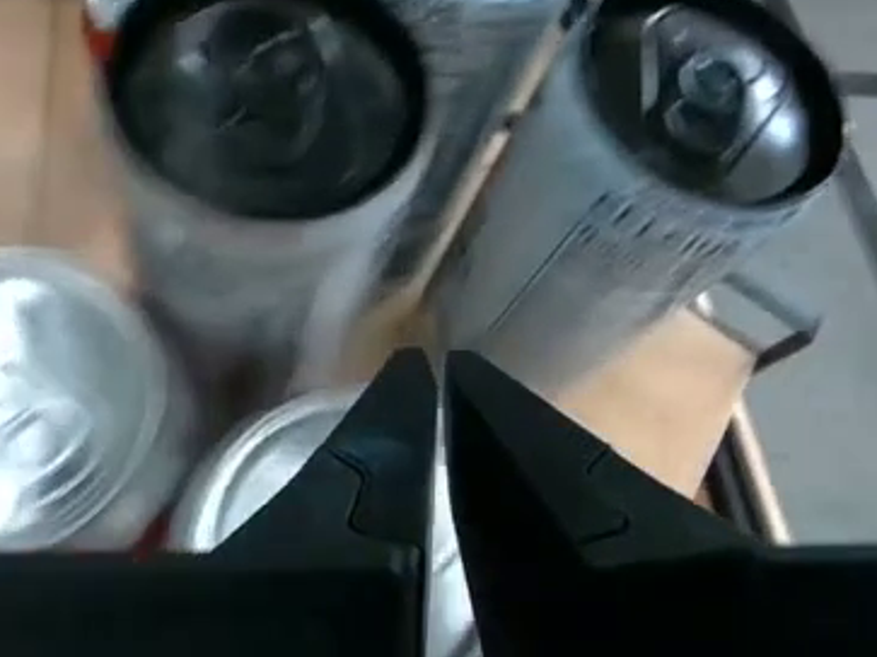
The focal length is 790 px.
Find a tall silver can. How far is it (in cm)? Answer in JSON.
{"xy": [677, 143], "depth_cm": 13.6}
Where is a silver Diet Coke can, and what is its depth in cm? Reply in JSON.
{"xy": [264, 68], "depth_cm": 12.9}
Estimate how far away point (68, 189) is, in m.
0.439
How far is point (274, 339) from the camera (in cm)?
15.1
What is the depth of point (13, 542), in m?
0.118
